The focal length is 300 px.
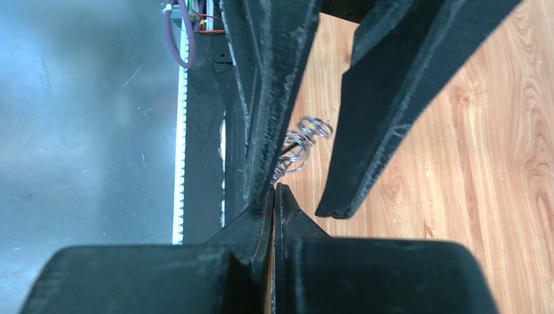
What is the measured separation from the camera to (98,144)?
412 millimetres

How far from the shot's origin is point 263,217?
0.314 feet

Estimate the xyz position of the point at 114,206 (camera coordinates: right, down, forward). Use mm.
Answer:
(-218, 67, 397)

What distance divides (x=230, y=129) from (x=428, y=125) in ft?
0.909

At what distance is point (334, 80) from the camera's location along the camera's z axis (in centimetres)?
43.0

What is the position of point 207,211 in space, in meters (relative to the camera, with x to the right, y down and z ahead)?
(-0.091, 0.072, 0.394)

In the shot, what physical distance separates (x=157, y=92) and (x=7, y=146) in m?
0.223

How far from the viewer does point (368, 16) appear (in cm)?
10.8

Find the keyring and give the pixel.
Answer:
[304, 138]

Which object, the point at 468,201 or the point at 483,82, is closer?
the point at 468,201

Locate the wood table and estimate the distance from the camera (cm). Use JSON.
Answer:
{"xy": [509, 162], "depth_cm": 40.8}

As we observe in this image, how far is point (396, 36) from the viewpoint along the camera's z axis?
0.082 m

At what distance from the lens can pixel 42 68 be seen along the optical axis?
0.434 metres

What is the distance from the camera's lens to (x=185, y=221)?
392 millimetres

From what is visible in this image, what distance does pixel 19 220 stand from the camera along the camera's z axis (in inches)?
15.55

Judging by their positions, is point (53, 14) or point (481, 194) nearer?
point (481, 194)

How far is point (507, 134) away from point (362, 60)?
16.89 inches

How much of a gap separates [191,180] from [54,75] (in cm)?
26.5

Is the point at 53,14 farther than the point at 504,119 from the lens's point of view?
Yes
